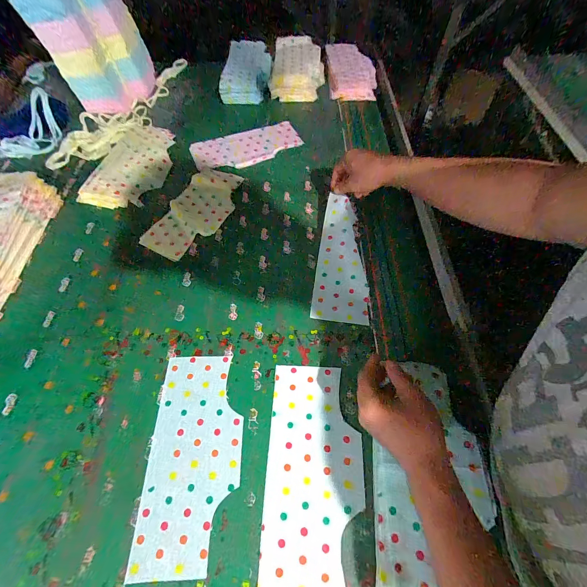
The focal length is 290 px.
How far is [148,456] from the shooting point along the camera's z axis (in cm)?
43.1

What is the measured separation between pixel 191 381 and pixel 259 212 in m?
0.403

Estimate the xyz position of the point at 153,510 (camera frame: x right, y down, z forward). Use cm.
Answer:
(-19.4, 29.9, 39.7)

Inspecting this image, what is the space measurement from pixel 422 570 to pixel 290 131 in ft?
3.123

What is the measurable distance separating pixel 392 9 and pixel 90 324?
639 millimetres

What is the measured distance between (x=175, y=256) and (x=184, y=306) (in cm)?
12.8

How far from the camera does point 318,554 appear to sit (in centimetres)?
36.7

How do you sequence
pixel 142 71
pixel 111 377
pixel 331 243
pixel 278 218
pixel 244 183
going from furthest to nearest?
1. pixel 142 71
2. pixel 244 183
3. pixel 278 218
4. pixel 331 243
5. pixel 111 377

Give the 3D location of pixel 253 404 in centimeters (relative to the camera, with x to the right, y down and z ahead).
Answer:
(-6.5, 17.9, 46.2)

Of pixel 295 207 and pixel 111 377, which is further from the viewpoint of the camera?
pixel 295 207

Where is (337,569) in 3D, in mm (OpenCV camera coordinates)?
(55, 343, 358)

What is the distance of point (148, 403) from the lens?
470 mm

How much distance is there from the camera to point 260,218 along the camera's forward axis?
666 millimetres

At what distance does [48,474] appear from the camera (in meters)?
0.424

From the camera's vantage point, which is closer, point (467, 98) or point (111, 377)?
point (467, 98)

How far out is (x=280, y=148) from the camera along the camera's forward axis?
801 millimetres

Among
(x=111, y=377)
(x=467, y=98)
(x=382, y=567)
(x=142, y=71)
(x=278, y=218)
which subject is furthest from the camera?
(x=142, y=71)

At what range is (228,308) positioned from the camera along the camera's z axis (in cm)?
55.2

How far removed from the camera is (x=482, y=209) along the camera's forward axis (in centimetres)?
46.7

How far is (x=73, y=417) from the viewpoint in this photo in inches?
18.33

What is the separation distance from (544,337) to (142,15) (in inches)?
58.76

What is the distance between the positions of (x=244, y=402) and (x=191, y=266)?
0.999ft

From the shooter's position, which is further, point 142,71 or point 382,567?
point 142,71
